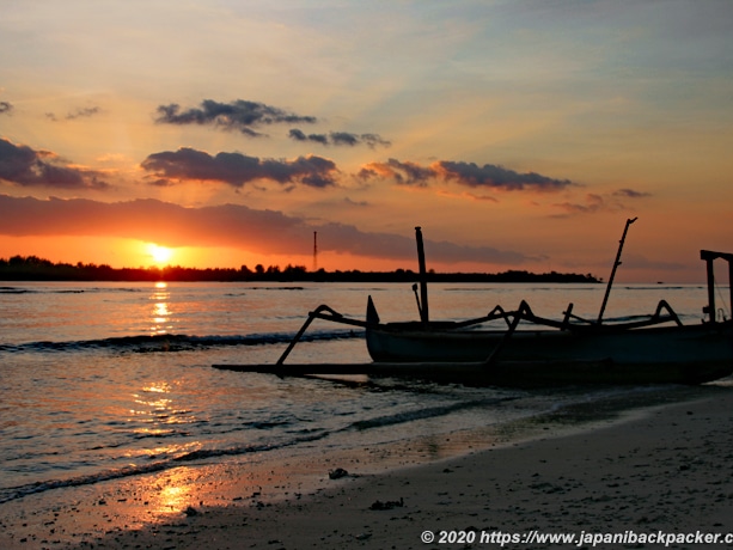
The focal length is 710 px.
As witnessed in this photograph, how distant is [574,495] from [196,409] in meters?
9.70

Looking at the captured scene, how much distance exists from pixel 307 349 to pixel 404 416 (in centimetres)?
1715

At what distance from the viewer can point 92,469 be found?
925cm

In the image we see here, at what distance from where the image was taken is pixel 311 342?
34.0 m

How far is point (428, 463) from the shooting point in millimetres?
8907

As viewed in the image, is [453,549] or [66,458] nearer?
[453,549]

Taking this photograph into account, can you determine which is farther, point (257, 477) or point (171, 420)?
point (171, 420)

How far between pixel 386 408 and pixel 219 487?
7.11 m

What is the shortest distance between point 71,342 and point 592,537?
29.1m

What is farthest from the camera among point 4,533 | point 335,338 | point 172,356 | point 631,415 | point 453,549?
point 335,338

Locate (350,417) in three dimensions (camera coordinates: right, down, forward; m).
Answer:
(-0.30, 2.73, 13.52)

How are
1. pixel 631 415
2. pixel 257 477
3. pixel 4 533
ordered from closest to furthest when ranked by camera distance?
pixel 4 533
pixel 257 477
pixel 631 415

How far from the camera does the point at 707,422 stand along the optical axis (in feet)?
35.7

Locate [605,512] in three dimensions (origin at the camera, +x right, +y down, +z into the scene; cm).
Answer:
(199, 198, 596)

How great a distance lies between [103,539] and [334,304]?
63.6m

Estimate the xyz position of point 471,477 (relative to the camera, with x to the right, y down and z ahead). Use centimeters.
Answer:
(116, 224, 787)

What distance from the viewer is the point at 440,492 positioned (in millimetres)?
7230

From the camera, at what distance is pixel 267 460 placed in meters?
9.55

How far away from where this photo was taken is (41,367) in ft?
75.7

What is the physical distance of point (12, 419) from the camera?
13286 mm

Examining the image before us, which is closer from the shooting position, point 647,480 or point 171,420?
point 647,480

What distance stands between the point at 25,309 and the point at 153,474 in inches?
1933

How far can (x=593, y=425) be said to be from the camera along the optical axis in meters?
11.6
